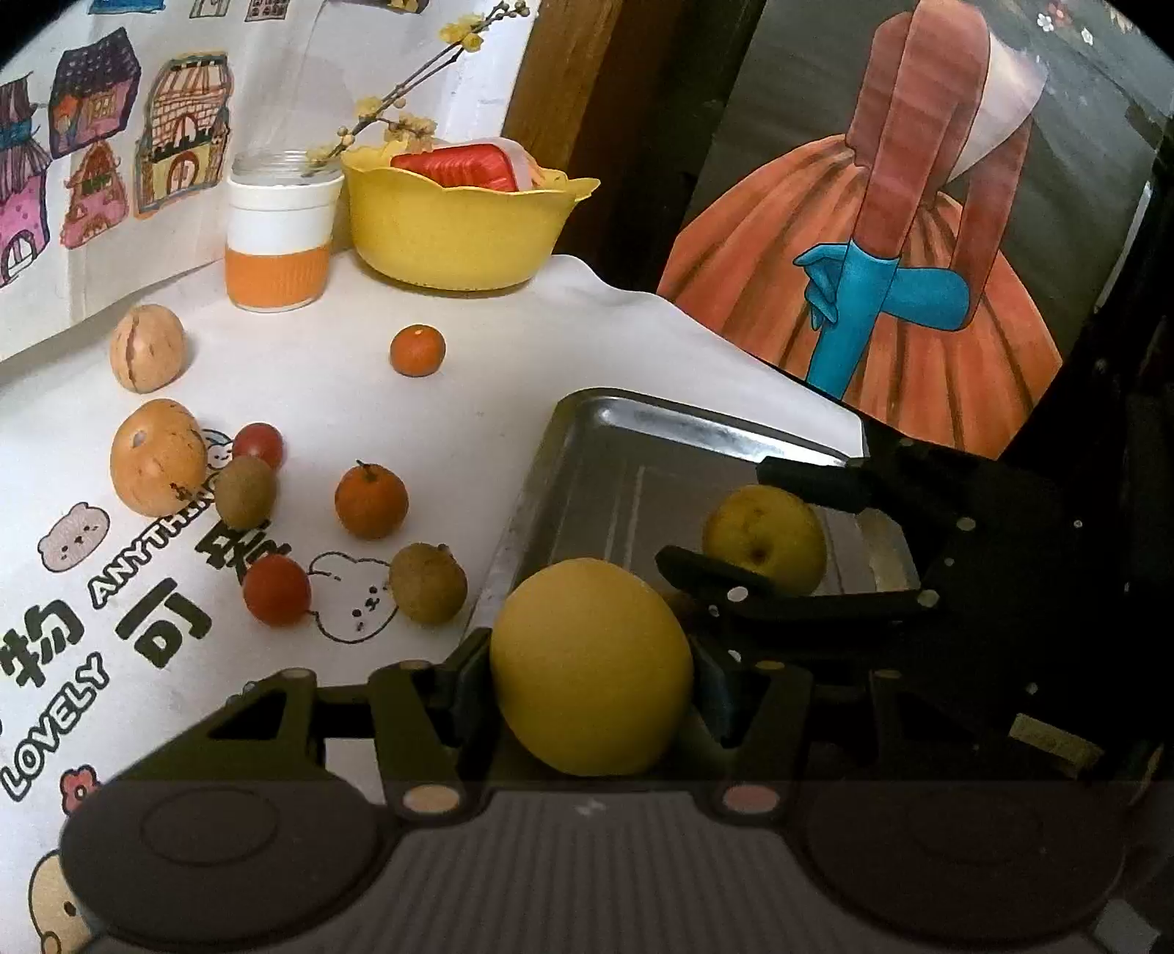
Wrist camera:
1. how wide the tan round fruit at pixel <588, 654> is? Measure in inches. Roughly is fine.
2 in
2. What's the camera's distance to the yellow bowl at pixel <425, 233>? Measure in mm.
327 mm
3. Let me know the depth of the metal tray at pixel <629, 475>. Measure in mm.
278 mm
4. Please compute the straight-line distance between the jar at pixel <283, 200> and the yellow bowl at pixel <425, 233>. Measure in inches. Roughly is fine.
4 in
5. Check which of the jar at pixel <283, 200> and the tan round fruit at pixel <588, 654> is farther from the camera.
the jar
